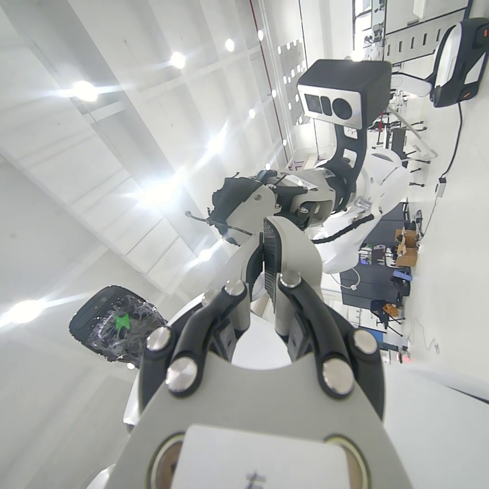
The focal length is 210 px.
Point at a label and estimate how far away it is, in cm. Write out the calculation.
Position in the image: (215, 457)
Edges: (179, 456), (345, 456)
Apparent span = 345 - 179 = 166 px
Physical span ≈ 3.9 cm
Depth = focal length * physical span / apparent span = 210 * 3.9 / 166 = 4.9 cm
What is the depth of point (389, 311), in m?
4.511
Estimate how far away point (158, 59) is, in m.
3.502
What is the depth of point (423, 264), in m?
3.266
